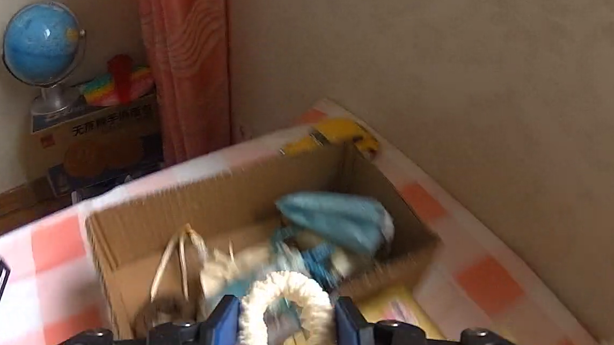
more distant: the blue face mask at x=356, y=224 or the cardboard box at x=88, y=146: the cardboard box
the blue face mask at x=356, y=224 span across: 38 mm
the blue face mask at x=356, y=224 len: 86 mm
d(the cardboard box at x=88, y=146, the blue face mask at x=356, y=224): 829 mm
